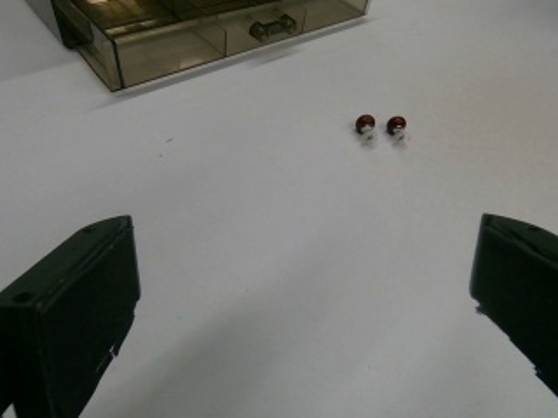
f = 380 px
How far from the camera would you say the spot at 520,155 is?
A) 0.24 metres
B) 0.15 metres
C) 0.37 metres
D) 0.10 metres
A
In three-dimensional space, how far apart are the spot at 271,384 and the spot at 20,143?
A) 0.17 metres
B) 0.36 metres
C) 0.78 metres
D) 0.08 metres
A
Which has the larger distance to the camera, the spot at 466,399 or the spot at 20,143?
A) the spot at 466,399
B) the spot at 20,143
B
